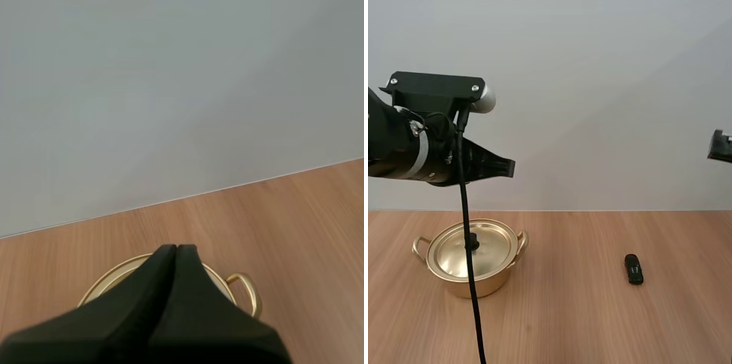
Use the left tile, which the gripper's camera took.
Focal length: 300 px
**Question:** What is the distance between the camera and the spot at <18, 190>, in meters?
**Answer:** 0.391 meters

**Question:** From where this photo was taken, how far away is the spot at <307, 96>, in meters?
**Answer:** 0.366 meters

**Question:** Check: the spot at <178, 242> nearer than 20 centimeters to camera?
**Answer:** no

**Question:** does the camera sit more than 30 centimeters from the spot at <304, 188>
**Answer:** yes

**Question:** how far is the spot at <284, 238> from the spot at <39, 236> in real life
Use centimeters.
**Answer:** 35.6 centimeters

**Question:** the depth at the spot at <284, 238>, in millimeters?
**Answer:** 408 millimeters

